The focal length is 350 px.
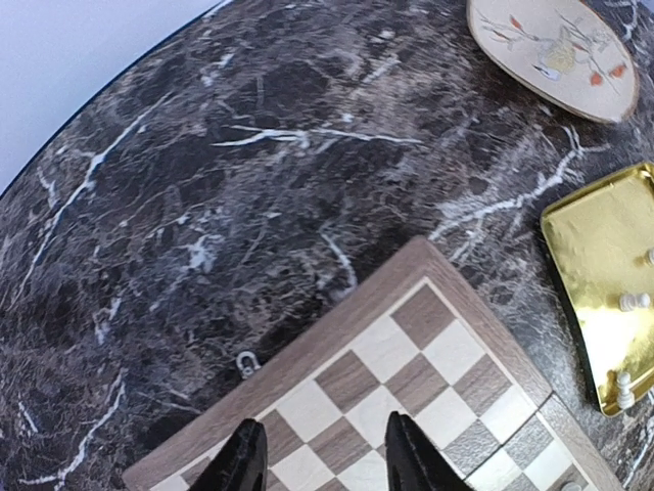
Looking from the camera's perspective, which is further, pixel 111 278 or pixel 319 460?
pixel 111 278

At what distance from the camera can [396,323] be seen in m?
0.207

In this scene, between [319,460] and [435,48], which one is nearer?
[319,460]

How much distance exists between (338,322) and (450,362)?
7.4cm

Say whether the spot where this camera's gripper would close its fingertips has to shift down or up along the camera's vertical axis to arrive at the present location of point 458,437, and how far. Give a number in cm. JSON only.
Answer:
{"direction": "down", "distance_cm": 6.5}

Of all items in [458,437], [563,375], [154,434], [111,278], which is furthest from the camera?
[111,278]

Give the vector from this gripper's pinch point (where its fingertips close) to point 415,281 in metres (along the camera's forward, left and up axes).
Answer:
(0.120, -0.058, 0.032)

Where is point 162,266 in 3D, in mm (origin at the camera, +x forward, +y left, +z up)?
(260, 123, -16)

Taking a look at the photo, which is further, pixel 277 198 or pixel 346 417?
pixel 277 198

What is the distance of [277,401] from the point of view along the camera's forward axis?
204 mm

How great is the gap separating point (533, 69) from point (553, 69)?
2.5cm

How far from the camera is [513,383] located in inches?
7.42

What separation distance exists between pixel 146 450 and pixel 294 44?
1.254 feet

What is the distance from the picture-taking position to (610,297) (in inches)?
8.28

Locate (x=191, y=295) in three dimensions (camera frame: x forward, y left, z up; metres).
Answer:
(0.252, 0.096, -0.037)

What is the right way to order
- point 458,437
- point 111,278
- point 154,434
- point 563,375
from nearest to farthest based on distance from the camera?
point 458,437, point 563,375, point 154,434, point 111,278

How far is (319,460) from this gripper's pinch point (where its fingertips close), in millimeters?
128

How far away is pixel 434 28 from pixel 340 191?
20.3 cm

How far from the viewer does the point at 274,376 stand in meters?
0.208

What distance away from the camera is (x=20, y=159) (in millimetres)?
315

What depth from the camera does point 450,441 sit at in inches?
7.30

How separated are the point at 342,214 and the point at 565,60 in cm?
27.9

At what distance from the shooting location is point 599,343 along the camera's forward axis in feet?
0.669

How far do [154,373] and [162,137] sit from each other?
20.5cm

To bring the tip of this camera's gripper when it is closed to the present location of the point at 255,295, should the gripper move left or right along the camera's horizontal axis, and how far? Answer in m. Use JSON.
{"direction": "left", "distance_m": 0.047}

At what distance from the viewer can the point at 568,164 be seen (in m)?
0.242

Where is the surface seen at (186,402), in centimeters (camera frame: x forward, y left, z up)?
(23.4, 9.9, -11.7)
